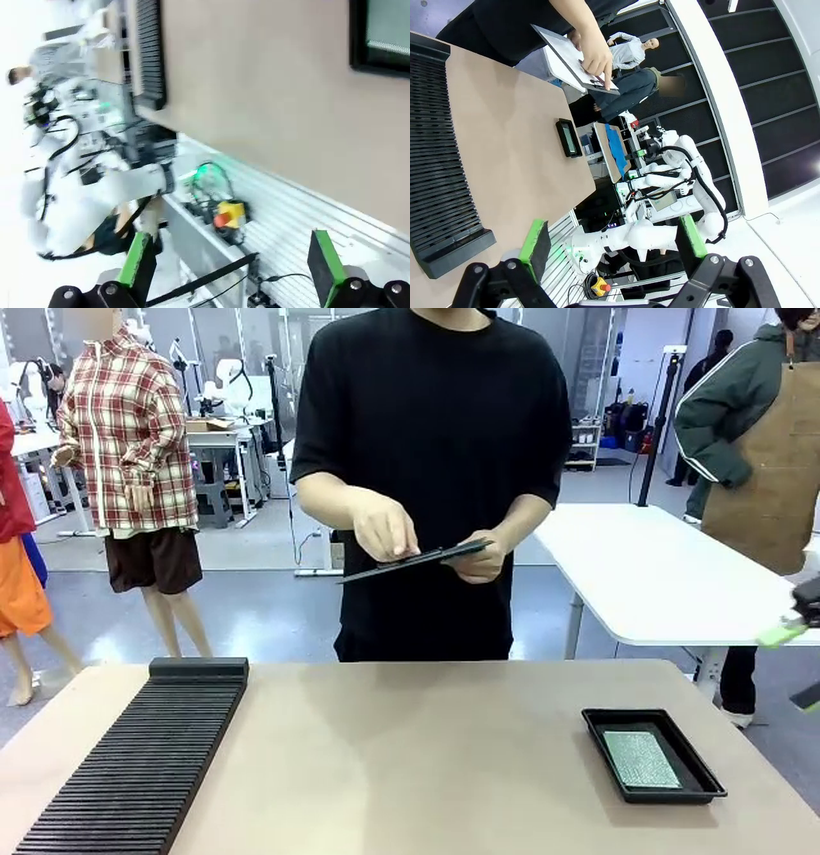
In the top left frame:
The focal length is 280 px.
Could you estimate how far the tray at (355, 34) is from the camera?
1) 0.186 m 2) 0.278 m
2

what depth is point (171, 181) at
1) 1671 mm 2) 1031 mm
2

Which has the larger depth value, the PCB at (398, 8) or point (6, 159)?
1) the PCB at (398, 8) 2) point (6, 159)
2

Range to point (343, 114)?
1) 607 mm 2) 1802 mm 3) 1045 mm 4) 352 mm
4

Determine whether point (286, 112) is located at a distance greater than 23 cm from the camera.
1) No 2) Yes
2

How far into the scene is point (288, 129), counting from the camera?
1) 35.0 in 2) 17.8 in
2

